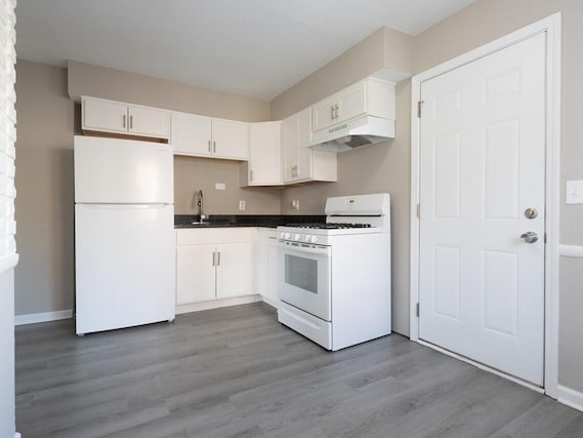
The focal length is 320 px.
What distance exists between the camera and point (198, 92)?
3.64 metres

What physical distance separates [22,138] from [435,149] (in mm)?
3682

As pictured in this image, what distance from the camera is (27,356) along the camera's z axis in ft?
7.30

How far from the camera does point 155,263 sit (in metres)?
2.86

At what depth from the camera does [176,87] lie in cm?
351

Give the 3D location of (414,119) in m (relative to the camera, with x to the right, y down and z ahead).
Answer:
(0.97, -0.79, 2.60)

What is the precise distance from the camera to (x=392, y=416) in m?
1.64

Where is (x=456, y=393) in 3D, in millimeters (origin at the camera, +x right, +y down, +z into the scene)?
(935, 991, 1870)

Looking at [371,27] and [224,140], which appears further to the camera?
[224,140]

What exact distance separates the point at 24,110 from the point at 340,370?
360 cm

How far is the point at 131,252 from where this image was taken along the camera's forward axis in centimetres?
275

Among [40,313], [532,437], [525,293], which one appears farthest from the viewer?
[40,313]

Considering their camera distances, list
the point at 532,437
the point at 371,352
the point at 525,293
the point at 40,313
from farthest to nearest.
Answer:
the point at 40,313 > the point at 371,352 > the point at 525,293 > the point at 532,437

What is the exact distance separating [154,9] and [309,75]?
1.66 meters

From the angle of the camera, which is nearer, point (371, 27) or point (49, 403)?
point (49, 403)

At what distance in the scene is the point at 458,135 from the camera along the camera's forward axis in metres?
2.32

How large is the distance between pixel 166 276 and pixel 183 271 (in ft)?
0.86

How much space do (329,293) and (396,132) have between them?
57.5 inches

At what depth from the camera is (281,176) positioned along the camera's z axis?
3.83 metres

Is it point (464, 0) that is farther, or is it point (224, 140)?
point (224, 140)

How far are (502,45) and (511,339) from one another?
183cm

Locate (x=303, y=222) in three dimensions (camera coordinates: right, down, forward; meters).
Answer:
(0.14, 0.04, 3.90)

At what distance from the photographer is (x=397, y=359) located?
7.51 feet
